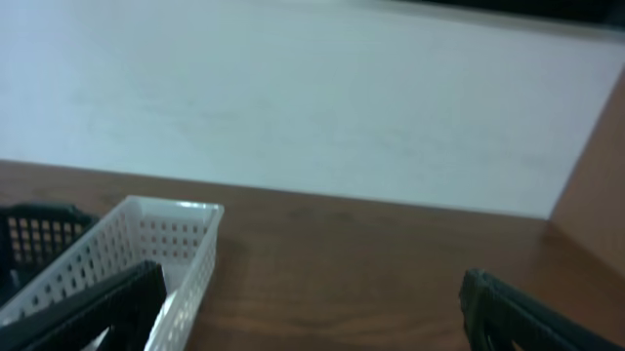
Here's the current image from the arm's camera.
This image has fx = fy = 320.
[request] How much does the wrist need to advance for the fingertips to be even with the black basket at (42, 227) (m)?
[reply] 0.226
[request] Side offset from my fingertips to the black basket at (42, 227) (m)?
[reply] 0.306 left
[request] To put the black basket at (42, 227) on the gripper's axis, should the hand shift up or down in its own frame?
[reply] down
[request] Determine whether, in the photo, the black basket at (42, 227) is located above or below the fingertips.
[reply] above
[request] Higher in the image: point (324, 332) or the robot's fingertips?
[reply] the robot's fingertips
